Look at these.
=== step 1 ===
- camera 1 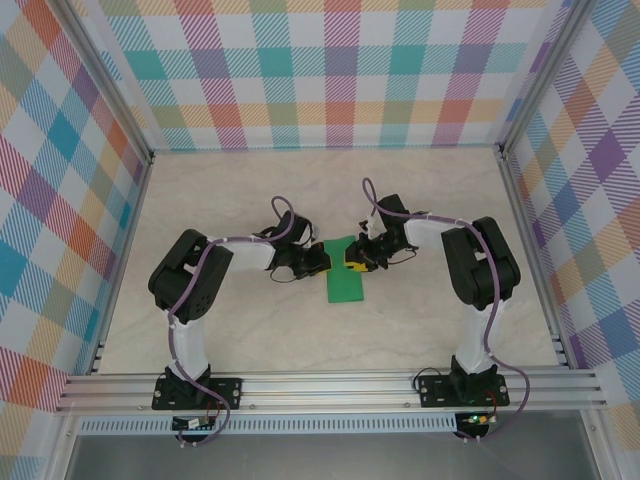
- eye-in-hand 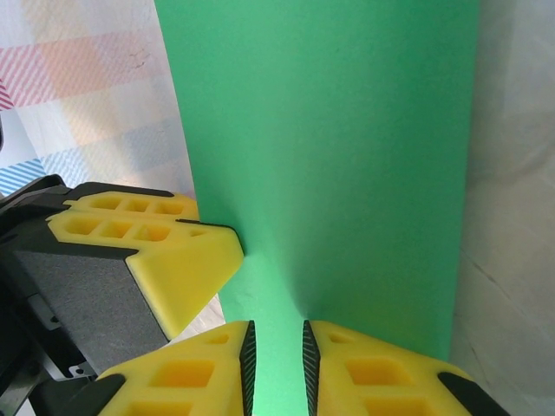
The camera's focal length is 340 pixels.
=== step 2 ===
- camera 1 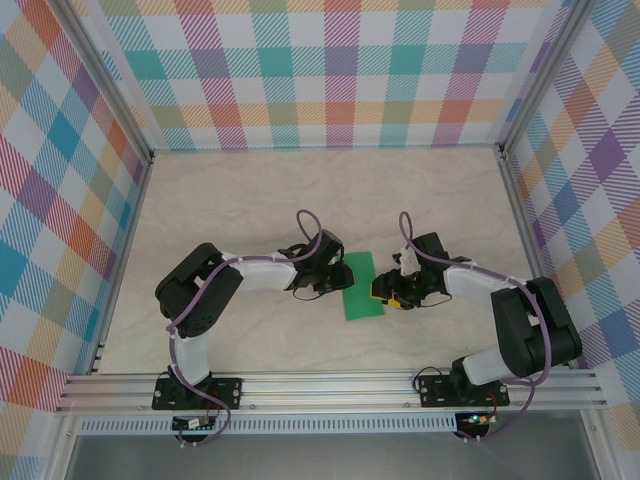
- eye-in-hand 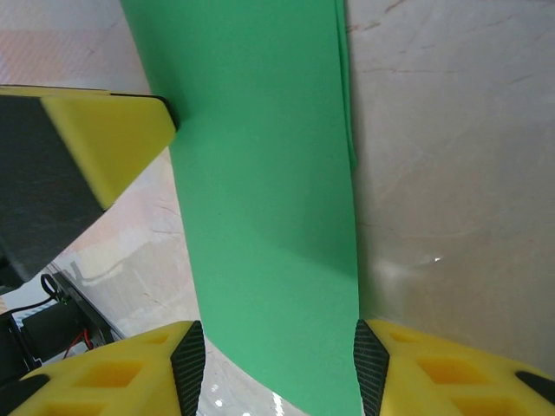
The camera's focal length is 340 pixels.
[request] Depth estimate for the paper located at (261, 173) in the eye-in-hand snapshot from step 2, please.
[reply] 11.3 cm
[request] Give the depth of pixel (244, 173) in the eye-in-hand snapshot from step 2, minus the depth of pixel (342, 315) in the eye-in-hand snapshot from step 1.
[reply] 2.9 cm
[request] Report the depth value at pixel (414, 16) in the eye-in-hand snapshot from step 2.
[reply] 6.7 cm
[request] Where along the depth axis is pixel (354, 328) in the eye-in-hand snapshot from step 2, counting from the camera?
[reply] 10.9 cm
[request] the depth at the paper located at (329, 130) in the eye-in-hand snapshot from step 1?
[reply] 7.1 cm
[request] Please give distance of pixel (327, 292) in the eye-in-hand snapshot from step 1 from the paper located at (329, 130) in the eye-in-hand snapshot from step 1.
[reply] 4.4 cm
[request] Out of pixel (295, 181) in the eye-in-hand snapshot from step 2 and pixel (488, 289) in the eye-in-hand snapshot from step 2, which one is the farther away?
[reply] Pixel (295, 181) in the eye-in-hand snapshot from step 2
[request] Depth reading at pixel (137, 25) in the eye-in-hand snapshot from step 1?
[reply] 12.4 cm
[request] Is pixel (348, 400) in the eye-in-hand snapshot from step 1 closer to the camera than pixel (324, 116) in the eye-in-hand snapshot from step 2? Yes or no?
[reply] Yes
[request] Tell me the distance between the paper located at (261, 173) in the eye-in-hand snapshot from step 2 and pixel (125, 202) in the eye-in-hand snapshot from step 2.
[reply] 13.6 cm
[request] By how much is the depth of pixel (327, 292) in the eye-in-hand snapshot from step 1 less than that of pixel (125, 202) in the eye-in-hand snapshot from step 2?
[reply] 12.4 cm
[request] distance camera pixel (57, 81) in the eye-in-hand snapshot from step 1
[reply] 24.9 cm
